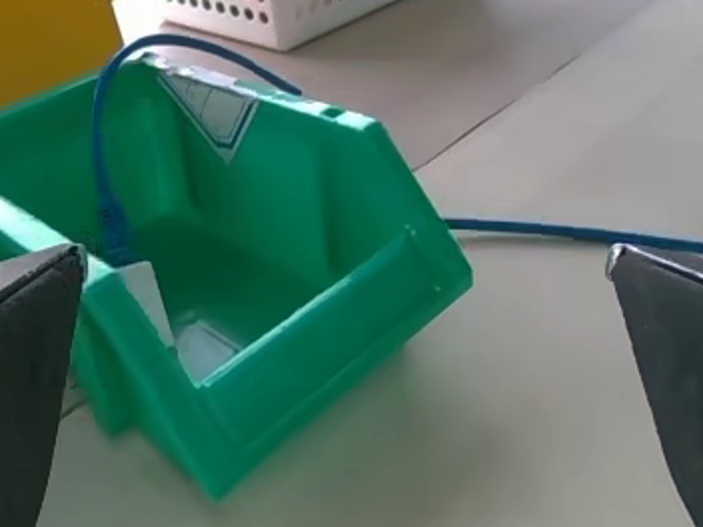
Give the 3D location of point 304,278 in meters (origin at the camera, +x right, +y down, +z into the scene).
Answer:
(-0.019, 0.006, 0.309)

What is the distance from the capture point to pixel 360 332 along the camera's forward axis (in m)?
0.237

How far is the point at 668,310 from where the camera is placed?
0.094 metres

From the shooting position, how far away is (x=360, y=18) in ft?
1.875

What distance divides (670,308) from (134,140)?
0.922 feet

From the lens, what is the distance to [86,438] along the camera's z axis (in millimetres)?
256

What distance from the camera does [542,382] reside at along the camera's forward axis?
264mm

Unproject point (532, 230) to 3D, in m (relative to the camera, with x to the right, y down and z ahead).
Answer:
(0.074, -0.014, 0.334)

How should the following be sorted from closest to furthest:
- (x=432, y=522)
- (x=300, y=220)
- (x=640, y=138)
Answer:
(x=432, y=522) < (x=300, y=220) < (x=640, y=138)

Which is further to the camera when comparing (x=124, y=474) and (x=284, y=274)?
(x=284, y=274)

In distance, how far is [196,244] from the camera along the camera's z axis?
1.105 feet

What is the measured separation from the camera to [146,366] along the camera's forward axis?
0.203 meters

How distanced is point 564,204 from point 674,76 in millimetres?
155

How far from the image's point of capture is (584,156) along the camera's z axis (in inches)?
15.26

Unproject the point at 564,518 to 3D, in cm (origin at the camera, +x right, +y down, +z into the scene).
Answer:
(5.7, 6.9, 22.2)

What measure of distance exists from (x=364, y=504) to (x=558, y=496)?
5.4 centimetres

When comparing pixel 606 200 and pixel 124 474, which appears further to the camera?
pixel 606 200

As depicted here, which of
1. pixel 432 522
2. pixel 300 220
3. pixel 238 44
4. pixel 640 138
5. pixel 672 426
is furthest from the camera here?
pixel 238 44

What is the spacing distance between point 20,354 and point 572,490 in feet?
0.611

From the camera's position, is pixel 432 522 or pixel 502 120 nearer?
pixel 432 522

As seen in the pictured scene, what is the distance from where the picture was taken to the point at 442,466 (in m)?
0.238

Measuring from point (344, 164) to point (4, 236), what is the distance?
0.111 meters

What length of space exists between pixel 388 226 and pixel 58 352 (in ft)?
0.596
